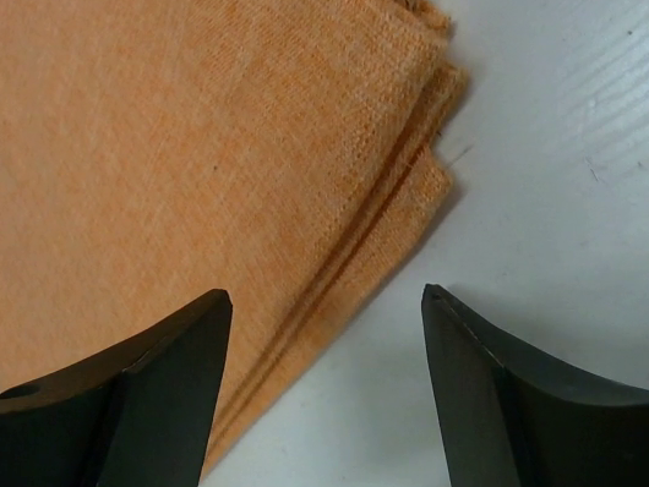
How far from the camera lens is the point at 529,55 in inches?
5.12

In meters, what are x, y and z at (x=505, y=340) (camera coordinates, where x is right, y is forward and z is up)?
(0.036, 0.096, -0.019)

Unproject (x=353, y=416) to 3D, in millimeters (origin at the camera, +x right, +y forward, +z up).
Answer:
(11, 186, -66)

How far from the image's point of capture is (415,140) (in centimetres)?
14.7

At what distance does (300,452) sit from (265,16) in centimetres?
17.7

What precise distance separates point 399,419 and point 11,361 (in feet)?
1.30

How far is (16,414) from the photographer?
0.183 ft

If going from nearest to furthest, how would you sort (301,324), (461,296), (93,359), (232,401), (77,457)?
(77,457), (93,359), (461,296), (301,324), (232,401)

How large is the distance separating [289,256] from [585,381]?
0.12m

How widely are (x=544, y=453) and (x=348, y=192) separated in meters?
0.11

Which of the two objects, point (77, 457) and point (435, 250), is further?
point (435, 250)

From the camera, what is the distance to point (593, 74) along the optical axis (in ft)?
0.40

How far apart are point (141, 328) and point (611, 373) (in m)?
0.23

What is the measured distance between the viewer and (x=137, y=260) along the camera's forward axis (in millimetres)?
264

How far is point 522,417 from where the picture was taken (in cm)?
6.6

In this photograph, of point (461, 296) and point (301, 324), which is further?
point (301, 324)

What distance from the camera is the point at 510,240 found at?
0.14 metres

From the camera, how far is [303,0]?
0.541 ft

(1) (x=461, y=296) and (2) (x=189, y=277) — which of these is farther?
(2) (x=189, y=277)

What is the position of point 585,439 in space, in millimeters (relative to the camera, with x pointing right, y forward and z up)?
(27, 49, -20)

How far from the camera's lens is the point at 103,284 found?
296 millimetres

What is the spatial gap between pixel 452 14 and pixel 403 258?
0.08 metres

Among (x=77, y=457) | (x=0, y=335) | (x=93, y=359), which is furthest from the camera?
(x=0, y=335)
